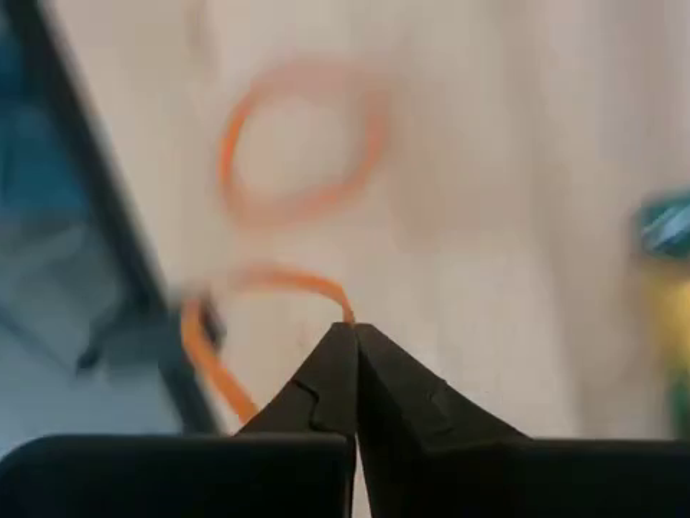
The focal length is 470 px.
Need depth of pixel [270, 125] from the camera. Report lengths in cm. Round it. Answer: Approx. 17cm.
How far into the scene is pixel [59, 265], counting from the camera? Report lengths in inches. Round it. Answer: Approx. 8in.
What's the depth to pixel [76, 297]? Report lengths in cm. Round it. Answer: Approx. 20cm.
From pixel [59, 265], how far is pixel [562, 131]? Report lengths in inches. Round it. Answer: Approx. 8in.
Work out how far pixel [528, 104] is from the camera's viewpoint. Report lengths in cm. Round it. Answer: Approx. 16cm.
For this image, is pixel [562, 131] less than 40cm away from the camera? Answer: Yes.
